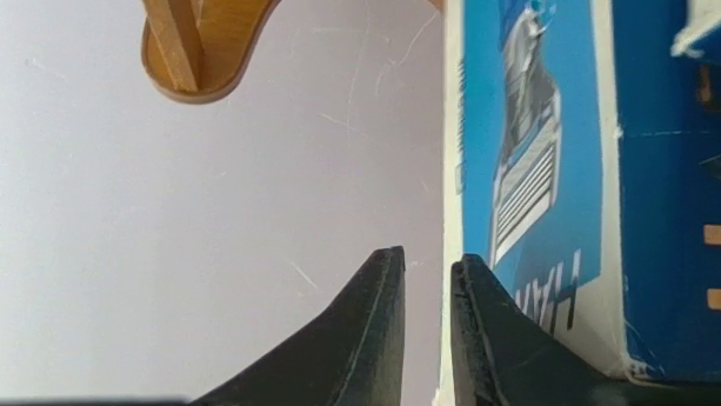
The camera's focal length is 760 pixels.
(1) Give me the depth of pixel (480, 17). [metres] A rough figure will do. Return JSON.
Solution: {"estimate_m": 0.17}
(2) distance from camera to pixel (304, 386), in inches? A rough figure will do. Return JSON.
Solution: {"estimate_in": 3}
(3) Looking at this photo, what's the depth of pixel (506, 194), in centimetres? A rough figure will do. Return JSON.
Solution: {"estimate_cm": 15}
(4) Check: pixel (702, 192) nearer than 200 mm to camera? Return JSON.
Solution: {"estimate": true}
